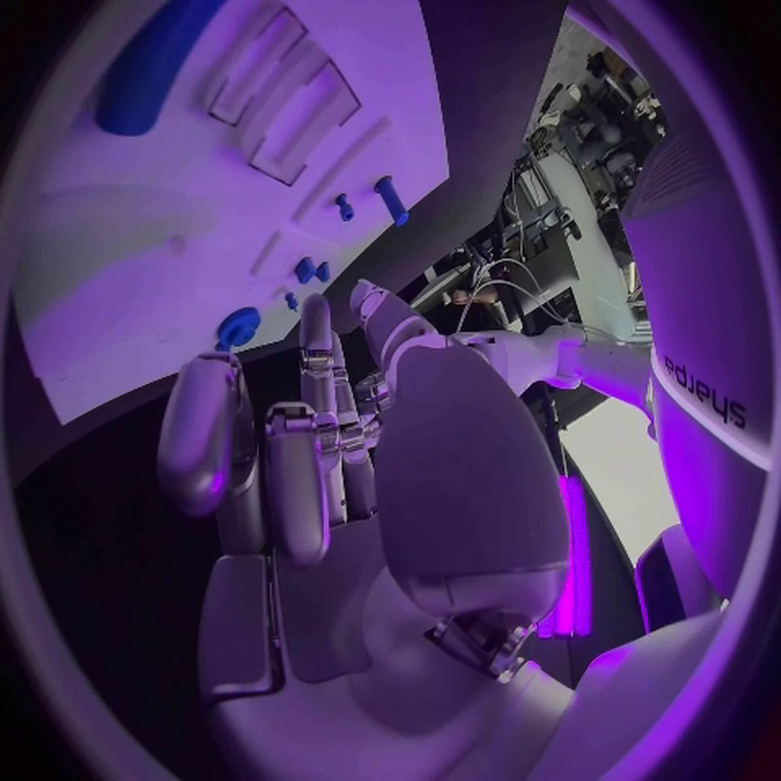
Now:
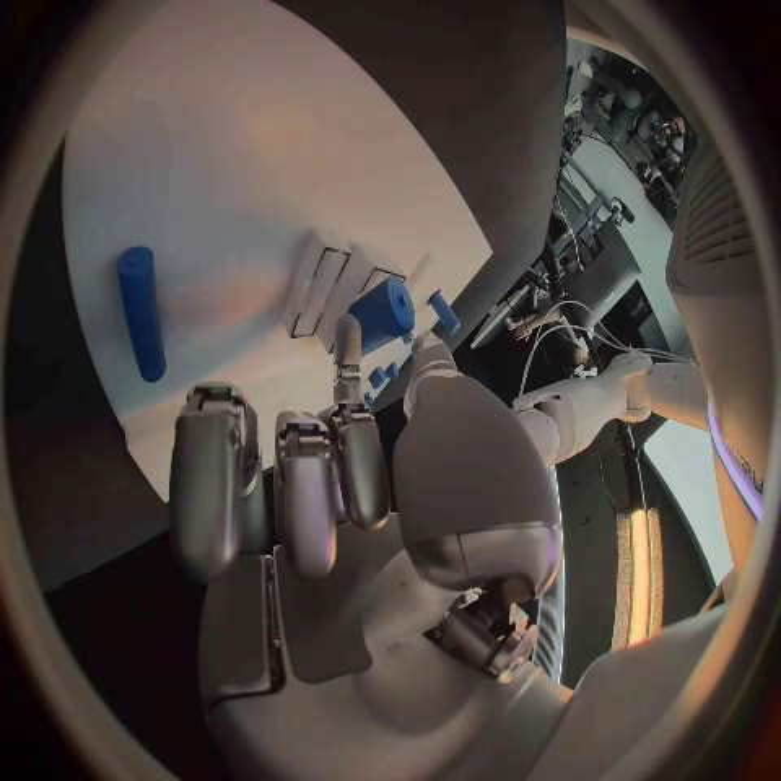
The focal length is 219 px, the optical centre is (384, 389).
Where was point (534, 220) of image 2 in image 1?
[494, 170]
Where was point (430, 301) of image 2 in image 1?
[378, 188]
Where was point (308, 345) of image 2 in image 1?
[235, 166]
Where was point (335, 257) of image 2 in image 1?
[300, 33]
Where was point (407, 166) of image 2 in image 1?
[393, 3]
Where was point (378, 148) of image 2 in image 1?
out of view
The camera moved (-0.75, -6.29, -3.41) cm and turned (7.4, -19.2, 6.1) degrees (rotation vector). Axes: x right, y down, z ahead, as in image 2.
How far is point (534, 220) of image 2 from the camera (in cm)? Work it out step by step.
Match in image 1: (494, 170)
Lens distortion: too large to triangulate
Estimated depth ≈ 28.0 cm
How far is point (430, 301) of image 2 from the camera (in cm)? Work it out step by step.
Match in image 1: (378, 188)
Lens distortion: too large to triangulate
Estimated depth ≈ 23.8 cm
